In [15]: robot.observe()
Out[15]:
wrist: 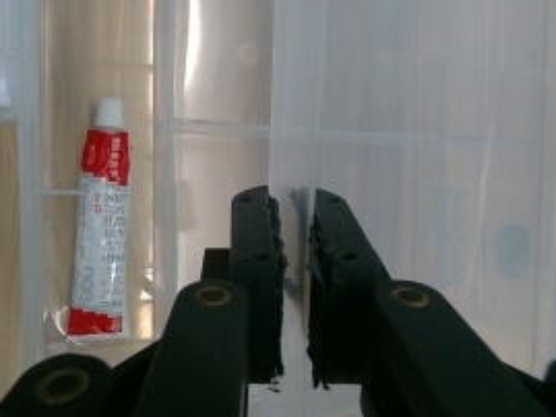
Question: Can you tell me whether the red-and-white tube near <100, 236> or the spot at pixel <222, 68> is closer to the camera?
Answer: The red-and-white tube near <100, 236>.

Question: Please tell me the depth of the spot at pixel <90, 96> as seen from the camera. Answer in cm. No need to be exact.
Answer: 24 cm.

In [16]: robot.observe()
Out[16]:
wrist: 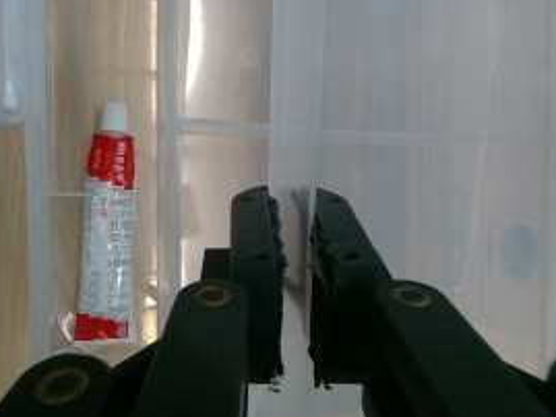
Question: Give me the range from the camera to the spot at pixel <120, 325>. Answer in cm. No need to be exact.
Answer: 25 cm.

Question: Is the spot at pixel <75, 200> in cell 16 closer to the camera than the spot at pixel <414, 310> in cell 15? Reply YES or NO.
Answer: NO.

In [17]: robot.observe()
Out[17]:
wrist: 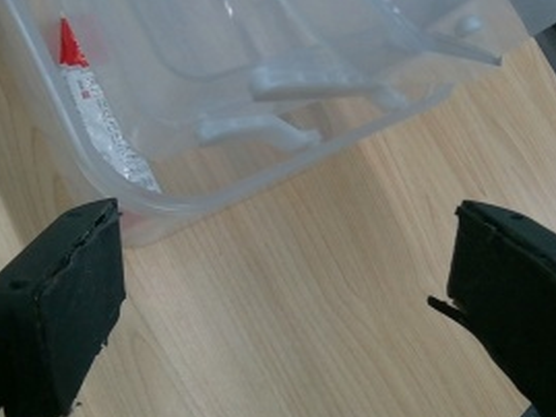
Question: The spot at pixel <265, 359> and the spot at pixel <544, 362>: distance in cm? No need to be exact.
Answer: 19 cm.

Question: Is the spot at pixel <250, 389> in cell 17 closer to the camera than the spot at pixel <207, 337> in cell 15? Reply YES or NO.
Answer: NO.

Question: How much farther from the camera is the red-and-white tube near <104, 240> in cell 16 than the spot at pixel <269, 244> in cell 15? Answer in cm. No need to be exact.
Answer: 15 cm.

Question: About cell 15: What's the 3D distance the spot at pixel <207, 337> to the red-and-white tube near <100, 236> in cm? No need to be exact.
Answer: 19 cm.

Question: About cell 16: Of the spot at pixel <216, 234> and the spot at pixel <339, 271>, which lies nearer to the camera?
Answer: The spot at pixel <339, 271>.

